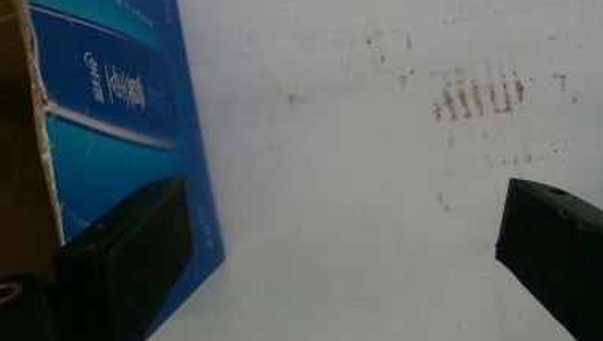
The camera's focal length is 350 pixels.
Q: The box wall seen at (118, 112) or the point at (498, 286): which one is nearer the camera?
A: The box wall seen at (118, 112).
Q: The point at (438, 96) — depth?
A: About 27.2 centimetres.
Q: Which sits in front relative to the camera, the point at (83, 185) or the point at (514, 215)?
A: The point at (514, 215).
